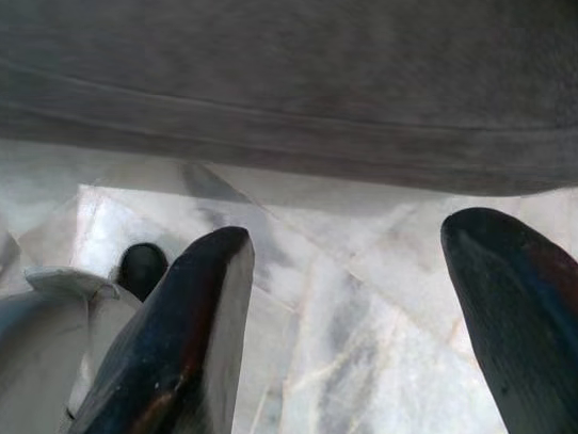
Input: Quick one: the surface at <362, 154> or the surface at <559, 87>, which is farther out from the camera?
Output: the surface at <362, 154>
Input: Quick one: the surface at <314, 90> or the surface at <333, 396>, which is farther out from the camera?
Output: the surface at <333, 396>
Input: Quick one: the surface at <70, 160> or the surface at <271, 110>, which is farther out from the camera?
Output: the surface at <70, 160>
